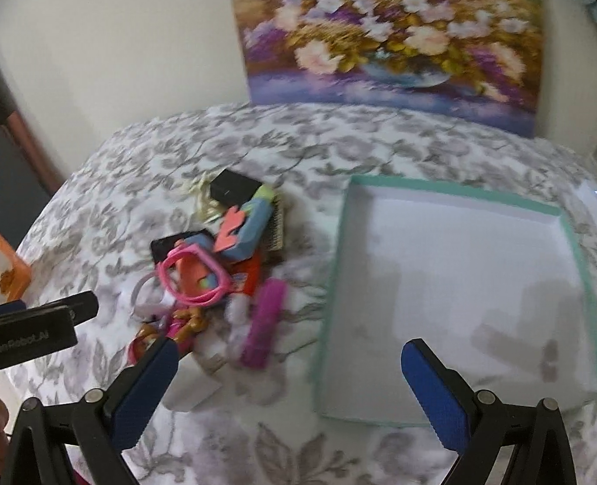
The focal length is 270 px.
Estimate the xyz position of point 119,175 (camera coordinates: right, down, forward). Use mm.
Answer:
(-360, -142, 445)

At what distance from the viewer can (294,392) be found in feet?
0.602

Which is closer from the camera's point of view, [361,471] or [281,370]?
[361,471]

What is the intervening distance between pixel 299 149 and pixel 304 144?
1.7 cm

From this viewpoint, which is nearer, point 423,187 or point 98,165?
point 423,187

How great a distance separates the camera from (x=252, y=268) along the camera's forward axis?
0.242 metres

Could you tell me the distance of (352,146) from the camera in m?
0.367

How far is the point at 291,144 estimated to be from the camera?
0.392 metres

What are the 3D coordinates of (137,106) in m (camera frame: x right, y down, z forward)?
(-0.468, -0.415, 0.618)

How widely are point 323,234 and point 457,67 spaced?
0.410 meters

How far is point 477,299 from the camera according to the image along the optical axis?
0.665ft

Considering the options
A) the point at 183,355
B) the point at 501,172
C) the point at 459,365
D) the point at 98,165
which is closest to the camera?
the point at 459,365

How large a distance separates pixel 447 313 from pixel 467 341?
32 millimetres

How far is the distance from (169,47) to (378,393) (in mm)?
768

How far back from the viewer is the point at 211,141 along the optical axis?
1.462 ft

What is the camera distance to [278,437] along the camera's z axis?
0.528 feet

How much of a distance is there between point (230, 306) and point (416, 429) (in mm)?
184

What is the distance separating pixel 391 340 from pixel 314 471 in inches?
4.69

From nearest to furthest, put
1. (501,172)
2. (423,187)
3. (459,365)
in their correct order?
1. (459,365)
2. (423,187)
3. (501,172)

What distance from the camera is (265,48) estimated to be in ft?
1.387

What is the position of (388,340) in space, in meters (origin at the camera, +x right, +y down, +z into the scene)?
(0.073, 0.077, 0.197)

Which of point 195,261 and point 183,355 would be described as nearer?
point 183,355

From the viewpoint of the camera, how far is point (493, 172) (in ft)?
1.001
